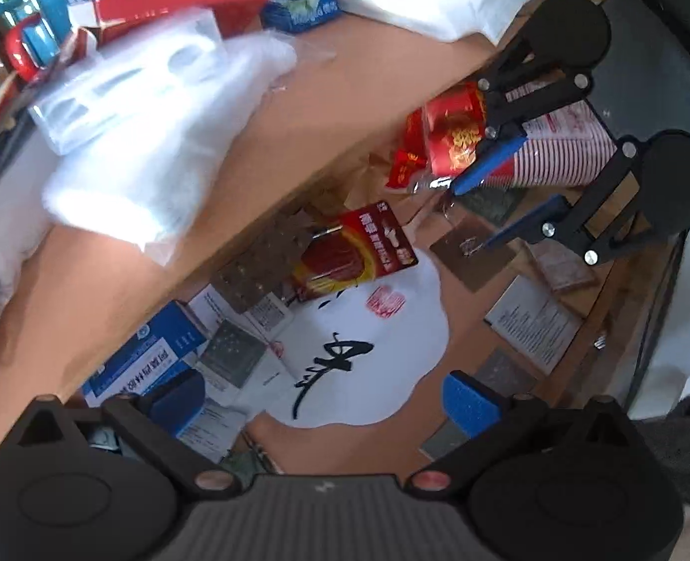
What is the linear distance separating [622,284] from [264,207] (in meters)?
0.232

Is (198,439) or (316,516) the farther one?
(198,439)

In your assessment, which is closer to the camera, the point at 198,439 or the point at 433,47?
the point at 433,47

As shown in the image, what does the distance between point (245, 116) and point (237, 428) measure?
232 mm

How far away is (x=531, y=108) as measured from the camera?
0.498 ft

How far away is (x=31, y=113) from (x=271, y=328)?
0.817 feet

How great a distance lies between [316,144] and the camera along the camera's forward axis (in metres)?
0.144

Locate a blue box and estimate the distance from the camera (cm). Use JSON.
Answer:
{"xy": [151, 357], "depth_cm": 28.0}

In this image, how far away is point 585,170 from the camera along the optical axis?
0.295 meters

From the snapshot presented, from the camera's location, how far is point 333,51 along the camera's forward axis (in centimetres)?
18.5

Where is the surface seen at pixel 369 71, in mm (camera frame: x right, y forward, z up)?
(14, 169, 108)

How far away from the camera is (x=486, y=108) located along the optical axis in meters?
0.173

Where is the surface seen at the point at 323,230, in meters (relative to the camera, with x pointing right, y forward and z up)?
(-0.021, 0.351, 0.048)

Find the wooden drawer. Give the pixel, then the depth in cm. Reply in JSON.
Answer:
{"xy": [463, 342], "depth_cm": 29.6}

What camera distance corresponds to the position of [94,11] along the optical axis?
98 mm

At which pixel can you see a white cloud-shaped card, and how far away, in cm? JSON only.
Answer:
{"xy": [365, 348], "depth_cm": 30.1}

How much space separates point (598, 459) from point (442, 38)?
0.222m

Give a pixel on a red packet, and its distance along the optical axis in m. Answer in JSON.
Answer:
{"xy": [359, 252], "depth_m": 0.342}

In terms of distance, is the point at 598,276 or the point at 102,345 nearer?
the point at 102,345

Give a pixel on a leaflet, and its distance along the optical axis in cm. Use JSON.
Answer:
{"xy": [531, 323], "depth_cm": 29.3}

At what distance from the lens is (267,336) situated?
30.5 cm

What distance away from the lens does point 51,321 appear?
0.112m
